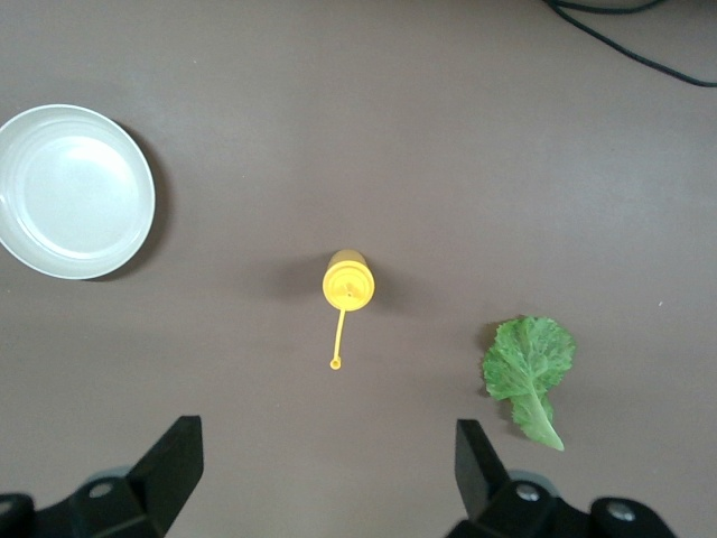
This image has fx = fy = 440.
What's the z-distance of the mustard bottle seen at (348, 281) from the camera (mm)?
391 mm
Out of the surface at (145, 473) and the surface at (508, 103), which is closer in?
the surface at (145, 473)
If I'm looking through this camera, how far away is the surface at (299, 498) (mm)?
585 mm
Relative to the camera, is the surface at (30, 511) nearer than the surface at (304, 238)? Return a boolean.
true
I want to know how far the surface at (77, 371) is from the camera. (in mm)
554 mm
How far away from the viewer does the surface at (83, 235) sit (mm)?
525 mm
